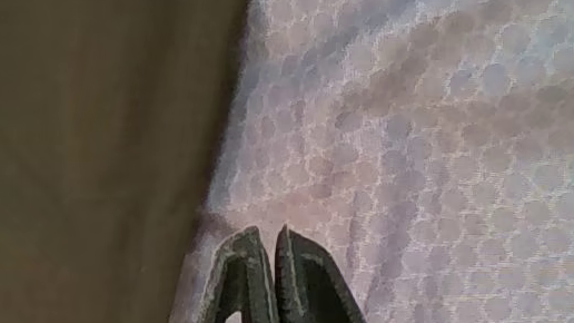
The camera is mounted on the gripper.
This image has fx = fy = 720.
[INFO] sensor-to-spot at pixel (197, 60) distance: 216 millimetres
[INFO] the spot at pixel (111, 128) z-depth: 225 millimetres
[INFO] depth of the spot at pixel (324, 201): 214 millimetres
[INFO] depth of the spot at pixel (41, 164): 245 millimetres
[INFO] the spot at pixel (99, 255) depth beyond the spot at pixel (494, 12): 65 millimetres
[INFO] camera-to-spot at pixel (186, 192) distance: 229 millimetres
